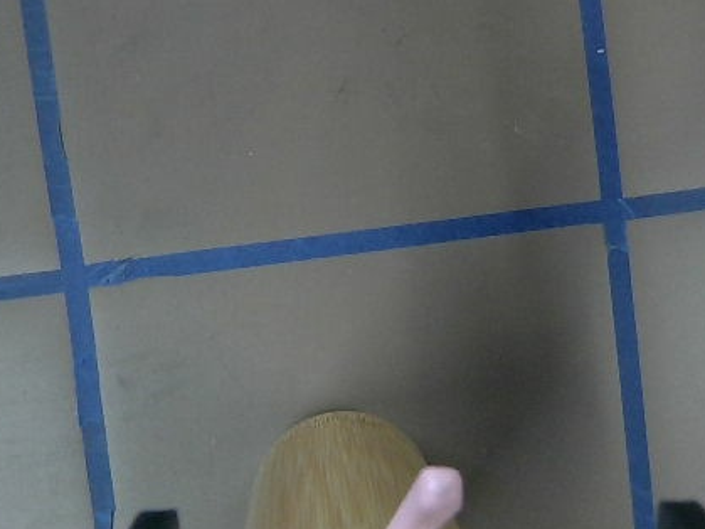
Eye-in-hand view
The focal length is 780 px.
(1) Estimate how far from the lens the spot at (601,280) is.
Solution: 35 centimetres or so.
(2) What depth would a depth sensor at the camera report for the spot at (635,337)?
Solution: That's 35 centimetres.
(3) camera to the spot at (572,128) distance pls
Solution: I'd estimate 34 centimetres.
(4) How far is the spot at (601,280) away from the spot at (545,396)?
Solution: The distance is about 6 centimetres.
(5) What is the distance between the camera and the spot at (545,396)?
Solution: That's 35 centimetres.
